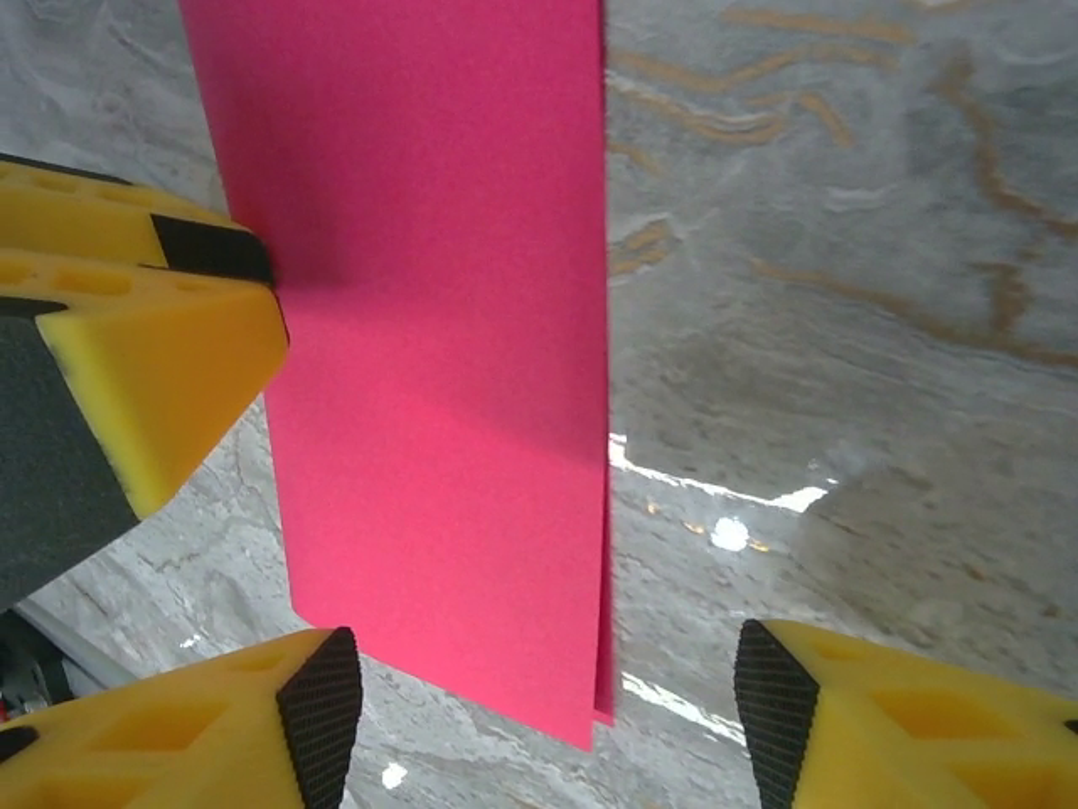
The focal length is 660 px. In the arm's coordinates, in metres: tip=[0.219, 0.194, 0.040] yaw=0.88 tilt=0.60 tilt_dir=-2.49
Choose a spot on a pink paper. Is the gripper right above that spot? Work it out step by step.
Pink paper: pixel (410, 144)
Going straight down, the gripper lands at: (641, 557)
Error right in the picture ≈ -0.046 m
Error up in the picture ≈ 0.071 m
Picture right, in the arm's axes = (cos(yaw), sin(yaw)) = (cos(0.88), sin(0.88)) = (0.637, 0.771)
Picture up, in the arm's axes = (-sin(yaw), cos(yaw)) = (-0.771, 0.637)
Move = error right × picture right + error up × picture up = -0.046 × (0.637, 0.771) + 0.071 × (-0.771, 0.637) = (-0.084, 0.010) m
Goal = tip + move = (0.219, 0.194) + (-0.084, 0.010) = (0.135, 0.204) m
Length of the move = √((-0.084)² + 0.010²) = 0.085 m
Lined up (within 0.02 m)? 0.085 ≥ 0.02, so no
